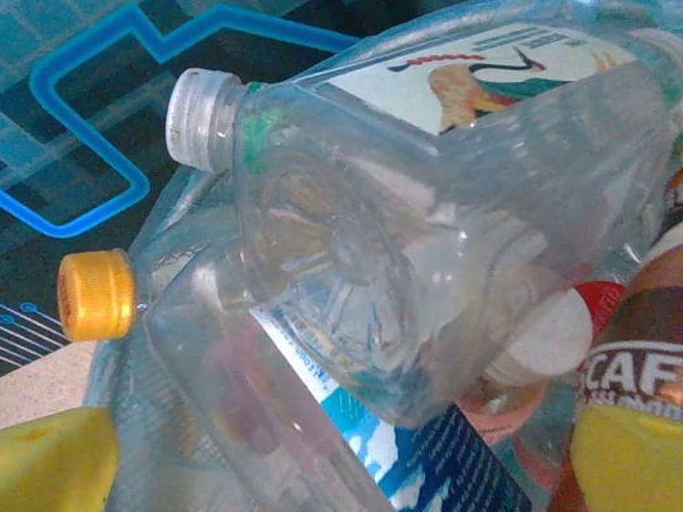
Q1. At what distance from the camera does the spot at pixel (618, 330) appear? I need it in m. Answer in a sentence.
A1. Its depth is about 0.124 m.

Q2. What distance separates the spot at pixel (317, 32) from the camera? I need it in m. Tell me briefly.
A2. Close to 0.403 m.

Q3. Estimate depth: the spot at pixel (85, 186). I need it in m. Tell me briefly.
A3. Somewhere near 0.472 m.

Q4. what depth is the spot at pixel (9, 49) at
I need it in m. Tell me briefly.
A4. 0.365 m, roughly.

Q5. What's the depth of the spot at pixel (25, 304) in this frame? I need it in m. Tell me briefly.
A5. 0.582 m from the camera.

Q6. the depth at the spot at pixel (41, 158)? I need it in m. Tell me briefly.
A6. About 0.440 m from the camera.

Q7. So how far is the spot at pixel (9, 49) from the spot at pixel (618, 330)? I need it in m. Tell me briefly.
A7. About 0.433 m.

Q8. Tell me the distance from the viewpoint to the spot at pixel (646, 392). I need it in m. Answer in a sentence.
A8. The camera is 0.109 m from the spot at pixel (646, 392).

